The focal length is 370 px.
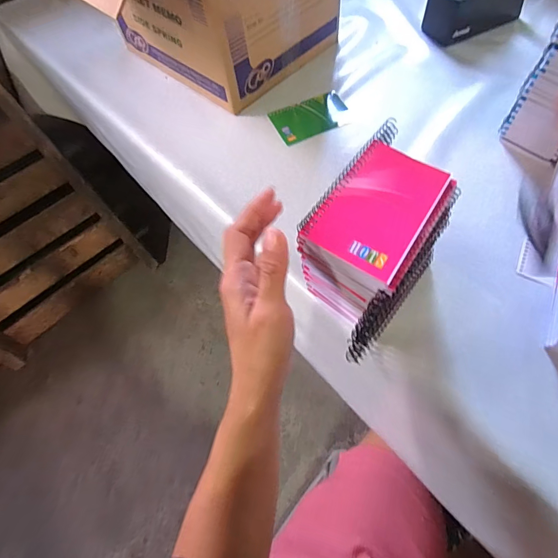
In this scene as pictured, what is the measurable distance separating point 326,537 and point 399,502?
9.6cm

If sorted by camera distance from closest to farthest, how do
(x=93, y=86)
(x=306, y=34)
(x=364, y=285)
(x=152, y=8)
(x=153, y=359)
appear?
(x=364, y=285), (x=152, y=8), (x=306, y=34), (x=93, y=86), (x=153, y=359)

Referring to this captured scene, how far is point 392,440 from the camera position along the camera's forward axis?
50.1 cm

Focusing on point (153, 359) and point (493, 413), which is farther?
point (153, 359)

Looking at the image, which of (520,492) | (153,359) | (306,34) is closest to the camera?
(520,492)

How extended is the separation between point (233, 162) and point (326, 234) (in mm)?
310

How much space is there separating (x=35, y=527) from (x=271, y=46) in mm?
1280

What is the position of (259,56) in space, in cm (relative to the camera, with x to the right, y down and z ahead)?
(-3.0, -34.9, 53.4)

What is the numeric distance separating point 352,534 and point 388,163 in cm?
42.7

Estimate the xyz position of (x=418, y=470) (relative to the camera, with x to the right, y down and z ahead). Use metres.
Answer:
(0.175, 0.225, 0.483)

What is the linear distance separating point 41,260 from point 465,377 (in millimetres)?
1229

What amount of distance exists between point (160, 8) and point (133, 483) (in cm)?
116.2

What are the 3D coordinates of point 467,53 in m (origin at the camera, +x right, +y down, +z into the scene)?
(0.352, -0.422, 0.598)

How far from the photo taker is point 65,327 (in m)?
1.331

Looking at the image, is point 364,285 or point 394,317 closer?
point 364,285

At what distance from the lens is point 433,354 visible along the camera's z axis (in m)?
0.411

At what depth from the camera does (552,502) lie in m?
0.353

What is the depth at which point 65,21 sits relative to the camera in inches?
27.94

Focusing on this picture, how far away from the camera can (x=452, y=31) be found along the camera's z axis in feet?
1.915

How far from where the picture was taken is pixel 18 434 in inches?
47.51

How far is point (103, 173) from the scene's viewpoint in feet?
4.153

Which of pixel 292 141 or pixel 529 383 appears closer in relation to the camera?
pixel 529 383

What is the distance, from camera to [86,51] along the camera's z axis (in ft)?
2.224
